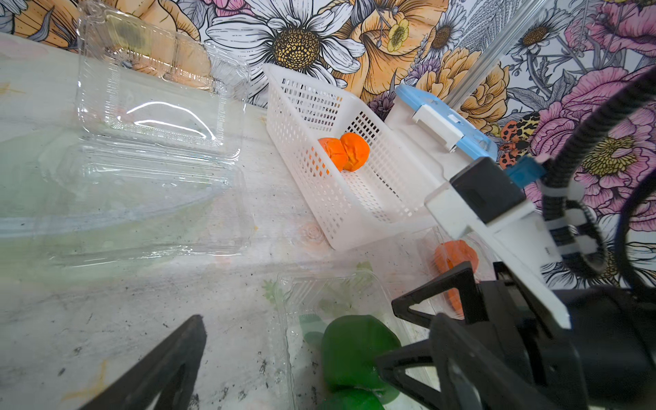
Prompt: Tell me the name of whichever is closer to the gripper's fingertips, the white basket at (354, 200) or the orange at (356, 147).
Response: The white basket.

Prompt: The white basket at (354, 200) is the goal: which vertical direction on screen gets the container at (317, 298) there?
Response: Up.

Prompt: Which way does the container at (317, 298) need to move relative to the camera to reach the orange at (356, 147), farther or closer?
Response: Farther.

